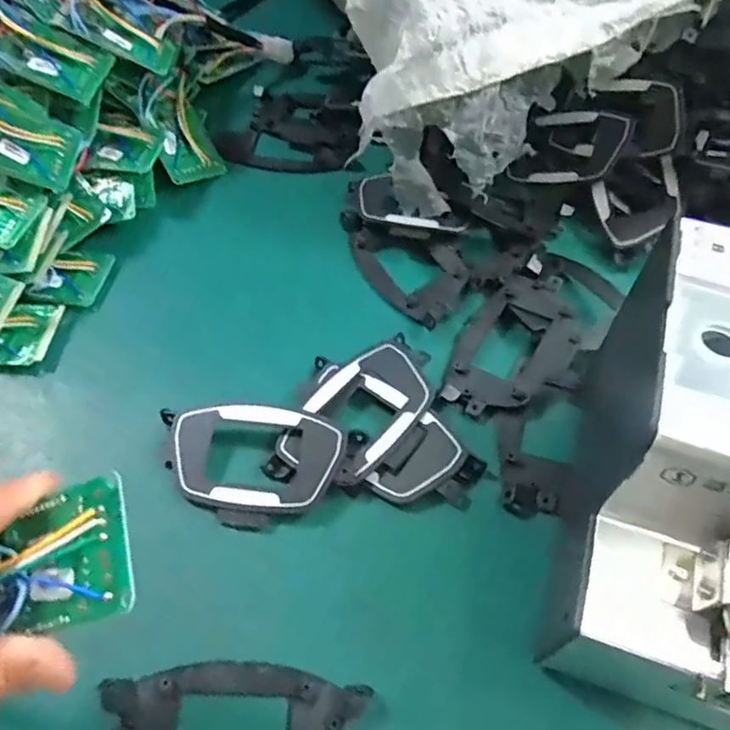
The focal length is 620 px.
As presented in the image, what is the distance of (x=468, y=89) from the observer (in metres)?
0.392

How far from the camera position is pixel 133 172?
1.525 feet

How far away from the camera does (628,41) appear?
0.387m

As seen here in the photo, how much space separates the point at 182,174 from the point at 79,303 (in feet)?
0.460

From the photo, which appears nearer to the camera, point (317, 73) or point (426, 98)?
point (426, 98)

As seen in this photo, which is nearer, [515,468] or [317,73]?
[515,468]

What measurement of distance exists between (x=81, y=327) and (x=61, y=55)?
195mm

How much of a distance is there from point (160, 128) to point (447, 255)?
0.836ft

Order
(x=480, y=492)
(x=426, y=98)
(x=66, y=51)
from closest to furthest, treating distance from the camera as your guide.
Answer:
1. (x=480, y=492)
2. (x=426, y=98)
3. (x=66, y=51)

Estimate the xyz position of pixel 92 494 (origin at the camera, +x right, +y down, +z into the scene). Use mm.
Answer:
(-99, 47, 224)

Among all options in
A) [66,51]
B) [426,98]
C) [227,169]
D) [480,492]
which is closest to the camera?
[480,492]

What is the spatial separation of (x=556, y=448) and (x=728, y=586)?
148 mm

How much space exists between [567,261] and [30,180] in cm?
38.1

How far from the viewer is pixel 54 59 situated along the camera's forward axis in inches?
17.35

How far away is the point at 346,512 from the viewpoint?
35.2 cm

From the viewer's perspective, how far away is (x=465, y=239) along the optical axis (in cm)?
46.6

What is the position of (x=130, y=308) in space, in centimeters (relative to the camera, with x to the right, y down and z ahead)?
(-16.1, -3.9, 42.5)

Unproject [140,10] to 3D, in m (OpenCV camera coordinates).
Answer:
(-0.184, -0.290, 0.508)

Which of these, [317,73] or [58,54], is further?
[317,73]

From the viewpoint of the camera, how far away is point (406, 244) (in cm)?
46.5

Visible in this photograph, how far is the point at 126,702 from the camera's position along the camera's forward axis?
295 mm

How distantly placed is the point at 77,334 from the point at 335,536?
0.225 m

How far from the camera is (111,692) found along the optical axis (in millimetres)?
294
